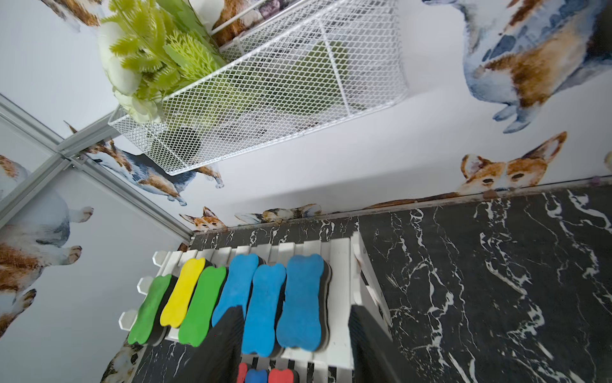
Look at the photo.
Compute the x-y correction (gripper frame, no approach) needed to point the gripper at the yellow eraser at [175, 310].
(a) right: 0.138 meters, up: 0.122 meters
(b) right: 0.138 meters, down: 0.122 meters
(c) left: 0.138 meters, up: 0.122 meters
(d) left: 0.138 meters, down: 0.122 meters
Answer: d
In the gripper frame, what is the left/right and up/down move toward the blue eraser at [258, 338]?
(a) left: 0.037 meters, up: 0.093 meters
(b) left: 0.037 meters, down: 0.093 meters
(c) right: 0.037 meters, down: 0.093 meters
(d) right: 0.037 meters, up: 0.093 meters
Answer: b
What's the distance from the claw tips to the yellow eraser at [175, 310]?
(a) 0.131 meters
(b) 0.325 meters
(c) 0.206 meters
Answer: c
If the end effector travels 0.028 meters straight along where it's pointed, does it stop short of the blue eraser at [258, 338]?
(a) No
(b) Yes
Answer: b
